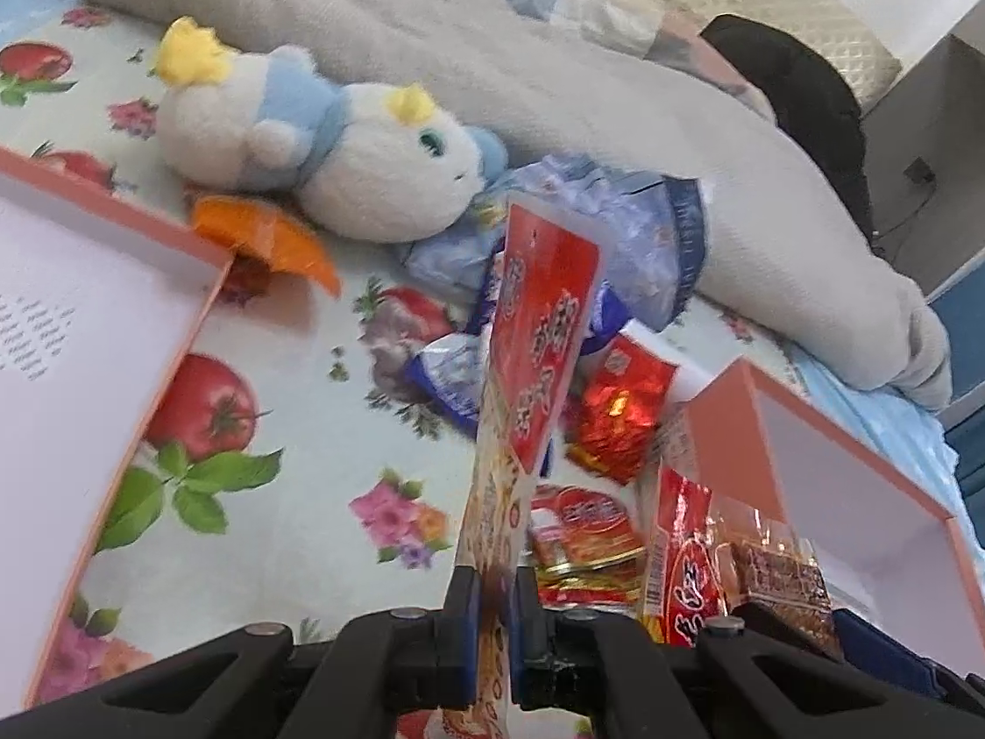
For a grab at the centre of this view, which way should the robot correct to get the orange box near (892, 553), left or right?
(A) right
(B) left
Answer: A
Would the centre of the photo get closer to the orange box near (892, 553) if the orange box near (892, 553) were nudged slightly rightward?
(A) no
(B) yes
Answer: A
